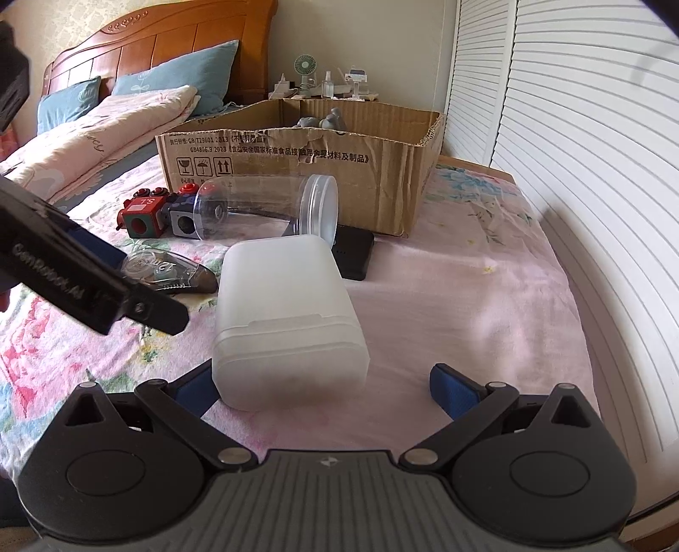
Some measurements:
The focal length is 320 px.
Query: Is the white container @ (288,342) slimmer than 40mm?
Result: no
Query: Picture-wise, does getting the white container @ (288,342) to the box @ (380,163) require moving it down or up?
Result: up
Query: Is the box @ (380,163) closer to the camera or farther from it than the white container @ (288,342)?
Result: farther
